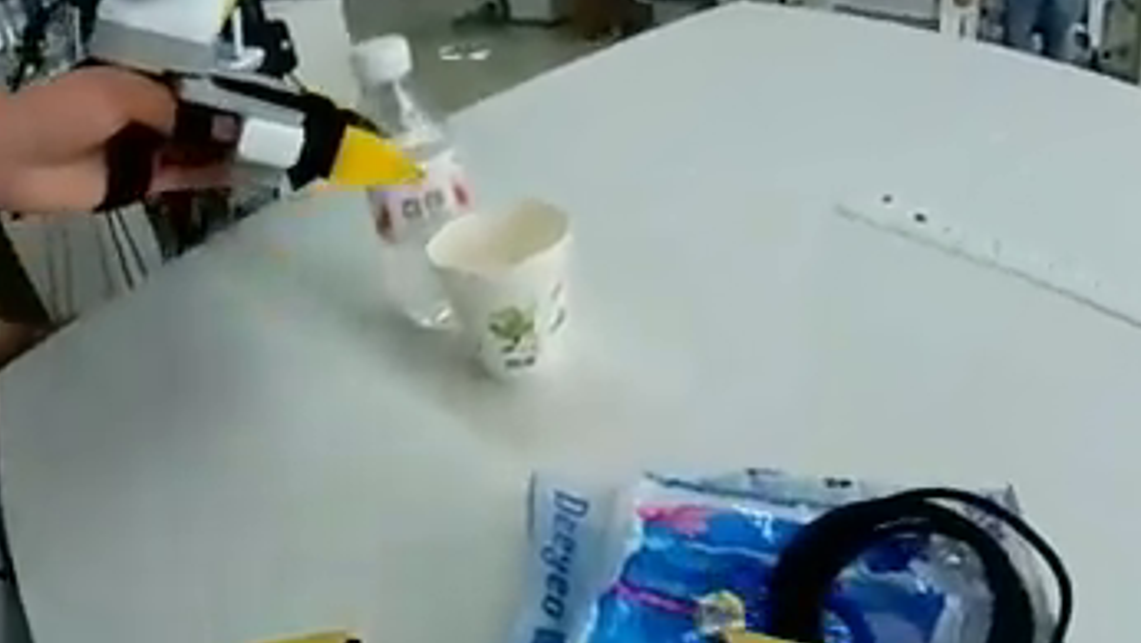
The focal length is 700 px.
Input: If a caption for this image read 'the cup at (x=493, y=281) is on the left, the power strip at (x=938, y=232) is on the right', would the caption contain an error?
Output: no
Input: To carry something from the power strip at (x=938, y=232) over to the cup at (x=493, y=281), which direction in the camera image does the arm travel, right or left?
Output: left
